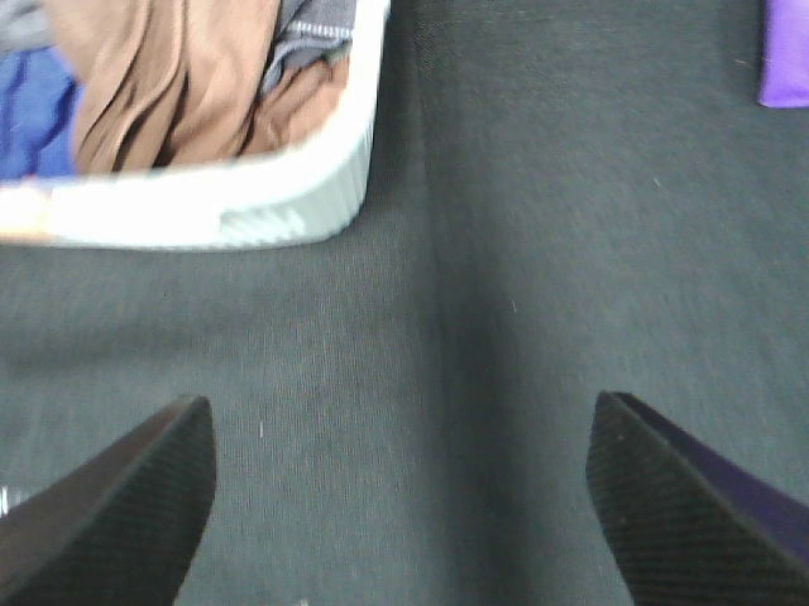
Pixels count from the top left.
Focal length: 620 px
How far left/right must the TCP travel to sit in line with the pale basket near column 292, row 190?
4.3 centimeters to the left.
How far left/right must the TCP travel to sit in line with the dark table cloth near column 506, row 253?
7.4 centimeters to the right.
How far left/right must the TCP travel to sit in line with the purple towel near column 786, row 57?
25.5 centimeters to the right.
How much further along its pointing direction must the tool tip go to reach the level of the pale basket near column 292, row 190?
Approximately 15.3 centimeters.
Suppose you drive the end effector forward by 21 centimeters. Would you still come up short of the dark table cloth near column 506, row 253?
Yes.
